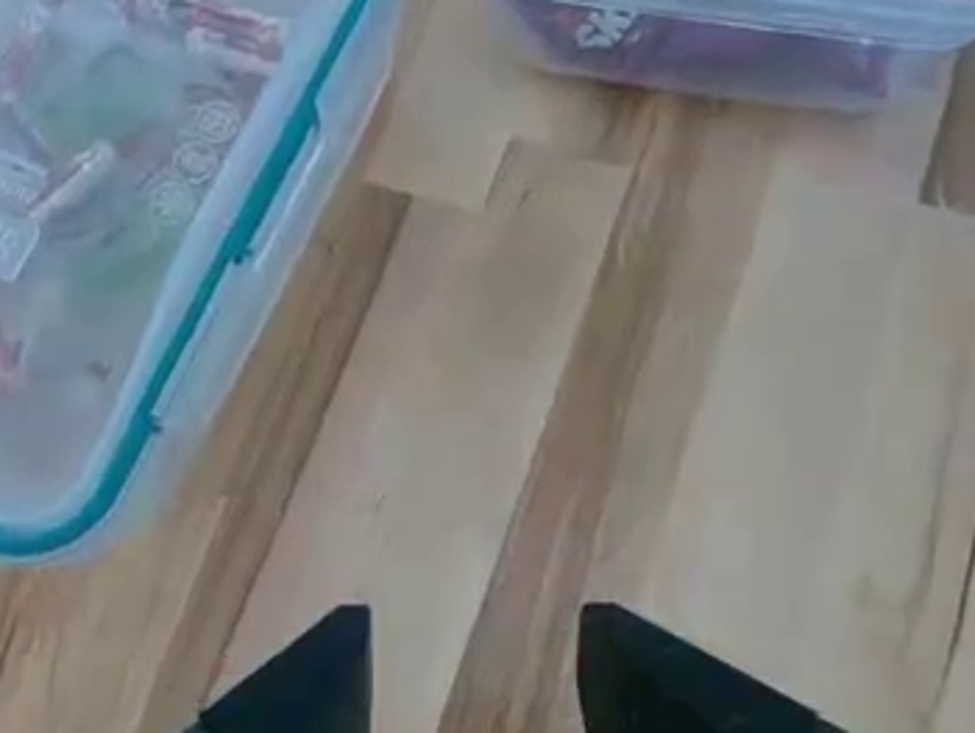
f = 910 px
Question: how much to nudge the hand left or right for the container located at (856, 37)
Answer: right: 11.1 centimeters

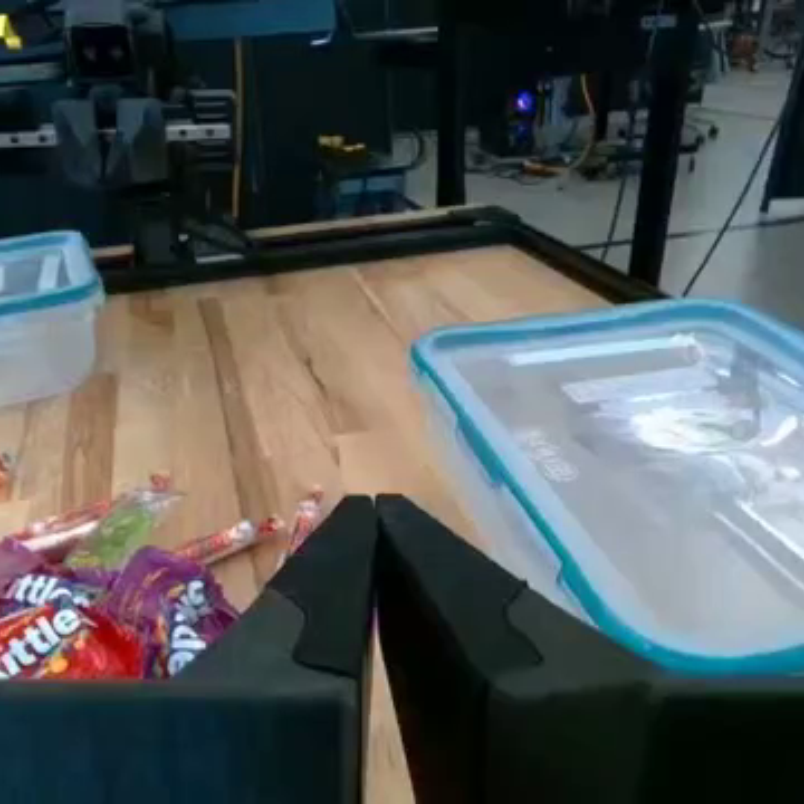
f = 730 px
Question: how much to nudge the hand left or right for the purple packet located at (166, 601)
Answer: left: 7.2 centimeters

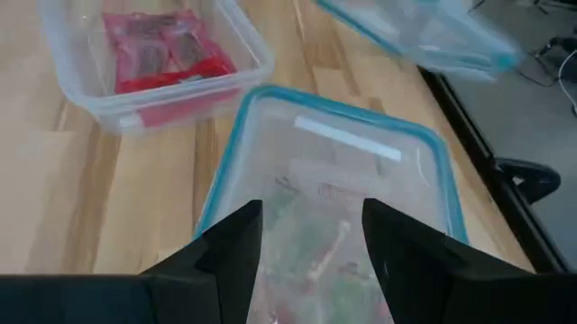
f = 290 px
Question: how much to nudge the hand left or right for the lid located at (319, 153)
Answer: right: 2.5 centimeters

